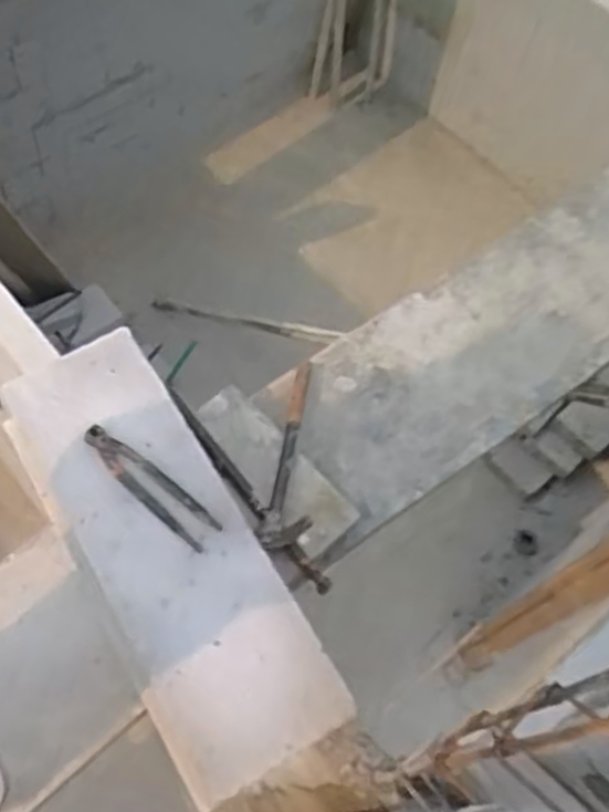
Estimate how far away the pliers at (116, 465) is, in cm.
109.8
